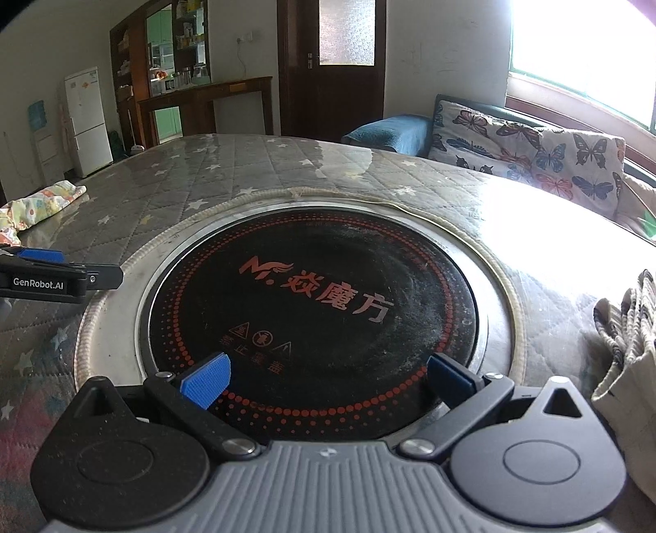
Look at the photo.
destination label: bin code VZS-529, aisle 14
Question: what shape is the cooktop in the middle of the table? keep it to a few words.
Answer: round, like a disc

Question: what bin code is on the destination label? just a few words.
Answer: VZS-529

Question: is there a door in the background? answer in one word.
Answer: yes

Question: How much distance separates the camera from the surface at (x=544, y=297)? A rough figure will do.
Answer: Looks like 19 centimeters.

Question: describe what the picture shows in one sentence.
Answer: a black gripper with blue pads reaches toward a round cooktop set in a table with a star-patterned cover, with a sofa, a door and a white fridge in the room behind.

